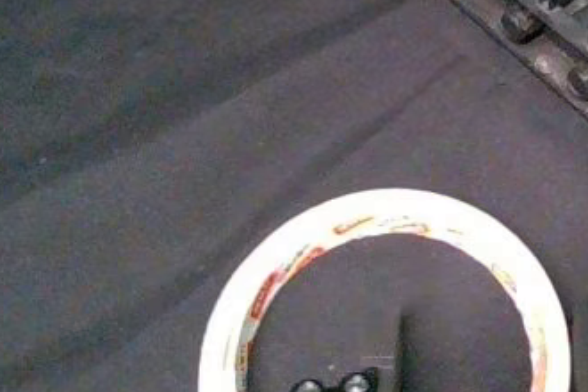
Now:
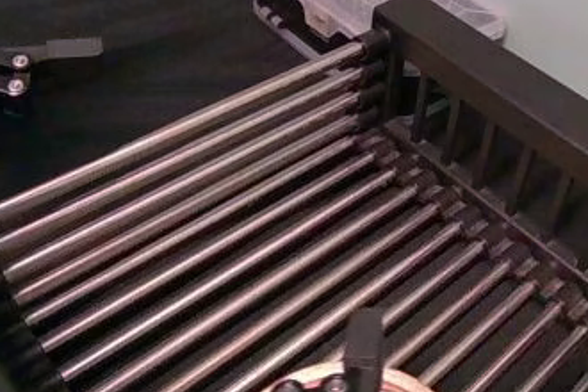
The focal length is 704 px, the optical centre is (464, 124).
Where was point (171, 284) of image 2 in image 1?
out of view
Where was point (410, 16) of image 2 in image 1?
out of view
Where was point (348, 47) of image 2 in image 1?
out of view
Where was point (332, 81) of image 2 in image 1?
out of view
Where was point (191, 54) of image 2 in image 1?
out of view
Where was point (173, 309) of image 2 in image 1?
out of view
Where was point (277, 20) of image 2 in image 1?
out of view
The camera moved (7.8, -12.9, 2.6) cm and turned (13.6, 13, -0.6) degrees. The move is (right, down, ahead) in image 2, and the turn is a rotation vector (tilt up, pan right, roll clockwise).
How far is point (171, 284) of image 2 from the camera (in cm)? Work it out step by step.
Same point in image 1: out of view, so can't triangulate
Depth ≈ 31.1 cm
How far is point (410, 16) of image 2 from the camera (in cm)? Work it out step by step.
Same point in image 1: out of view, so can't triangulate
Depth ≈ 36.0 cm
